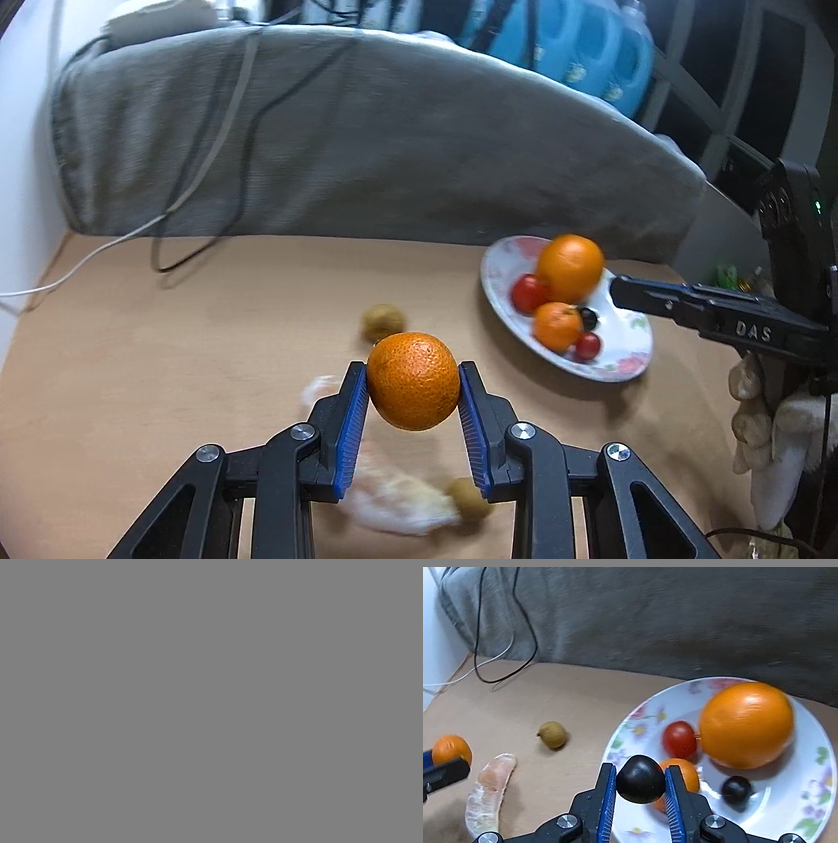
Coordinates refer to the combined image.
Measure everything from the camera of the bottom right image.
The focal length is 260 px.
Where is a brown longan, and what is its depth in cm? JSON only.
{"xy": [552, 735], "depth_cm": 24.7}
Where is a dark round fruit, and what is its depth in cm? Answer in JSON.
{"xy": [640, 779], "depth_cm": 11.4}
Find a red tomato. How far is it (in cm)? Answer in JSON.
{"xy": [680, 739], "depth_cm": 20.1}
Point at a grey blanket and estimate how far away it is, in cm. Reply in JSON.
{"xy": [720, 589], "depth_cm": 18.8}
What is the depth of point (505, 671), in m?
0.40
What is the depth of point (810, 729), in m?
0.17
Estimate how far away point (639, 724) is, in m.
0.23
